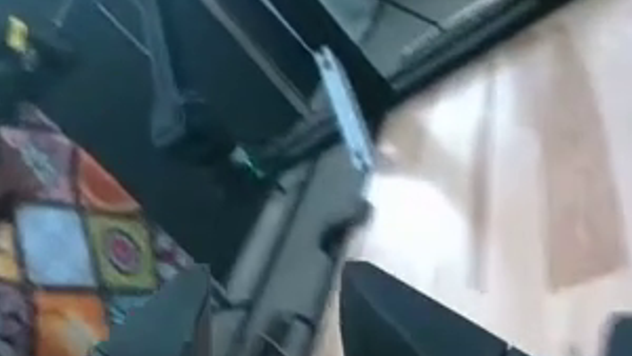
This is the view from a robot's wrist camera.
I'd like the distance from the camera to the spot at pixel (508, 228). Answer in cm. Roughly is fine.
49 cm
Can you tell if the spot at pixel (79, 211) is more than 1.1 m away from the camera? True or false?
true
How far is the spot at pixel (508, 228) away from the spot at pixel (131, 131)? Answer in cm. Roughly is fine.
237 cm
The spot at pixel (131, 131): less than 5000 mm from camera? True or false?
true
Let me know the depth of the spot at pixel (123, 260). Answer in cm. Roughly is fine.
242 cm
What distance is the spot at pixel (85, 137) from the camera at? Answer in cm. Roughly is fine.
252 cm
